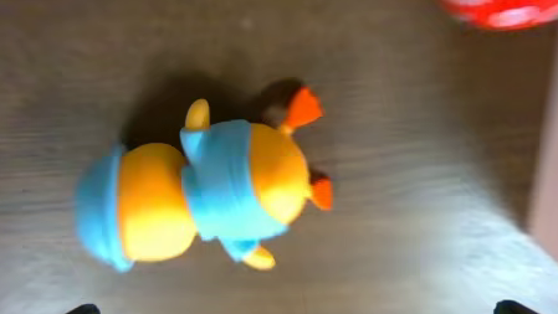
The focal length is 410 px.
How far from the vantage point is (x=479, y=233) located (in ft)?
0.758

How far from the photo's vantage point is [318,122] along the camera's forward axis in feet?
0.674

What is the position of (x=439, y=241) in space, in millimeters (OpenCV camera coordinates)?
(95, 50, 231)

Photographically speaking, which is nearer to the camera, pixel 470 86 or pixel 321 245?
pixel 470 86

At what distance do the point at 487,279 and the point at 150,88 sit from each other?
22.6 centimetres

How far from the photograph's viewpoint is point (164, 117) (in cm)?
20.2

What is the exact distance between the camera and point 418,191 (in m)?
0.220

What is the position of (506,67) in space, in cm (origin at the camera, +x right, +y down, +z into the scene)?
(11.5, -4.5, 19.9)

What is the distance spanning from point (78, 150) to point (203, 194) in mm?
79

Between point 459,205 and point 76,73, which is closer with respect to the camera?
point 76,73

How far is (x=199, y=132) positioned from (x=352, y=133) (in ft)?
0.258

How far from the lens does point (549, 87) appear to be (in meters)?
0.203

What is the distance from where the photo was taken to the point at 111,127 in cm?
20.3

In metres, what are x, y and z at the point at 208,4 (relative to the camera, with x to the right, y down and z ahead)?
(-0.031, -0.068, 0.186)

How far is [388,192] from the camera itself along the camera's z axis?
22.0 cm

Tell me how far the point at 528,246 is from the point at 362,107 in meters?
0.141

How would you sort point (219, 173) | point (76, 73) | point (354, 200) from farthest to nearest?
point (354, 200) > point (76, 73) > point (219, 173)

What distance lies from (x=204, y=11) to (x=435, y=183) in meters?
0.147

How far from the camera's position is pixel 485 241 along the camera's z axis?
23.3 cm

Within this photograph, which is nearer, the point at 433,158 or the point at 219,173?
the point at 219,173

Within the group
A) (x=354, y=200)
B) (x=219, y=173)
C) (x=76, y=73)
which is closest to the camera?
(x=219, y=173)

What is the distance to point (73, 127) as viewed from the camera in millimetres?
202

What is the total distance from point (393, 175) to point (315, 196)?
0.045m
